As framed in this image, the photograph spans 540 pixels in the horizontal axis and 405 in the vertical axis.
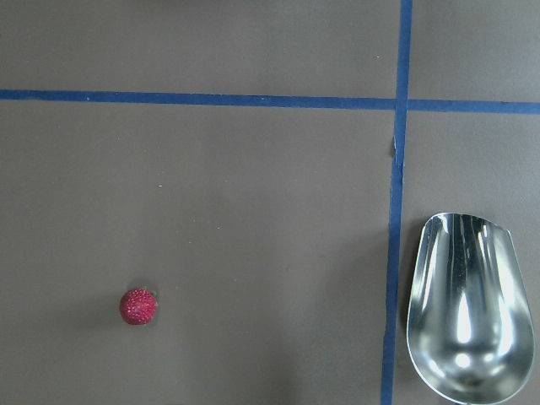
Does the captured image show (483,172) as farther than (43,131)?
No

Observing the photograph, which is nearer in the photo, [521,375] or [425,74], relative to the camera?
[521,375]

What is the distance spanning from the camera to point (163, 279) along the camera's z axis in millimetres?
360

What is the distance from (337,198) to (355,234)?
3.5 cm

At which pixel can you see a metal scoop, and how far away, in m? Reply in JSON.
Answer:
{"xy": [468, 308], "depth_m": 0.329}

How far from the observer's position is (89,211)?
365mm

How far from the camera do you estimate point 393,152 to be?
34.4cm

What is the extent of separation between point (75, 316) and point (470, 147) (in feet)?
1.280

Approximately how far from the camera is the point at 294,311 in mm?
350

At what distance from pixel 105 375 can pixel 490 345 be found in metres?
0.340

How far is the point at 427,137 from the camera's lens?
13.48 inches

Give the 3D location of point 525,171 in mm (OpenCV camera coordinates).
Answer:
(220, -26, 336)

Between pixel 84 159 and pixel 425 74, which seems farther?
pixel 84 159

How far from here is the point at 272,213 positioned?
13.87 inches

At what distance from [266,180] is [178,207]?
0.085 metres

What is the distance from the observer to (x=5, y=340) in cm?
37.0

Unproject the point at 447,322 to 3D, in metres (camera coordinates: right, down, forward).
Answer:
(0.150, 0.103, 0.330)

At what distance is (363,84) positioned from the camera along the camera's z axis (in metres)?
0.346
